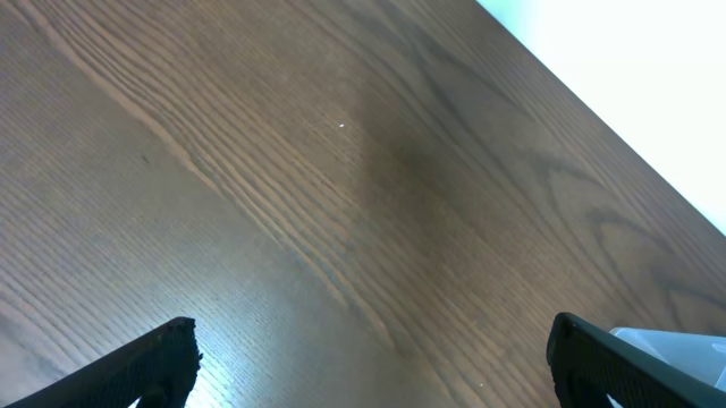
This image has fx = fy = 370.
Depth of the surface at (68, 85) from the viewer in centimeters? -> 33.3 centimetres
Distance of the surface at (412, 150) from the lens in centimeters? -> 38.3 centimetres
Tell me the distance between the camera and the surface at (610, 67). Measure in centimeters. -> 37.1 centimetres
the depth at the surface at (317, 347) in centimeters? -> 33.9 centimetres
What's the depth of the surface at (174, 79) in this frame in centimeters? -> 35.1 centimetres
